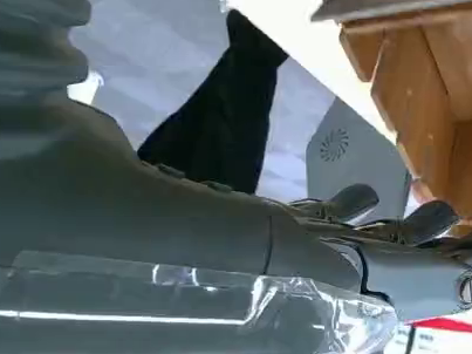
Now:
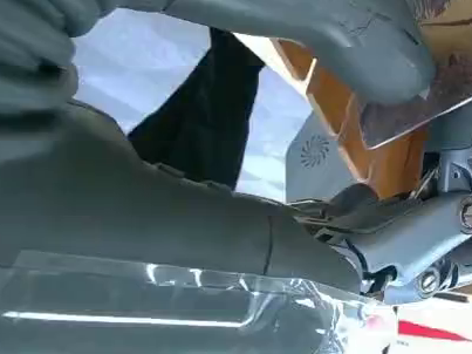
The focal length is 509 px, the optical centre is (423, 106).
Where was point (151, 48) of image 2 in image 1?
[171, 50]
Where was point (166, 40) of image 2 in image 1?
[186, 40]
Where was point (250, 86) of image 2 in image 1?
[268, 85]
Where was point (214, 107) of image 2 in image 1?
[234, 104]
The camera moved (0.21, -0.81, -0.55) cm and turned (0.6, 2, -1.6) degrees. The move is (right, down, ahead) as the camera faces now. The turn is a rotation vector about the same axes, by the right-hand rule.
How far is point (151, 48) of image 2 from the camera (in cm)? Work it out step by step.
Match in image 1: (171, 50)
Lens distortion: small
With the camera's turn undone = (171, 50) rotated by (-0.6, -2, 1.6) degrees = (150, 47)
Disparity in x = 150 − 151 = -1 px, too small to triangulate
Depth ≈ 225.1 cm
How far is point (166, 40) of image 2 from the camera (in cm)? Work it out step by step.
Match in image 1: (186, 40)
Lens distortion: small
With the camera's turn undone = (186, 40) rotated by (-0.6, -2, 1.6) degrees = (166, 37)
Disparity in y = 37 − 40 = -3 px, too small to triangulate
Depth ≈ 216.6 cm
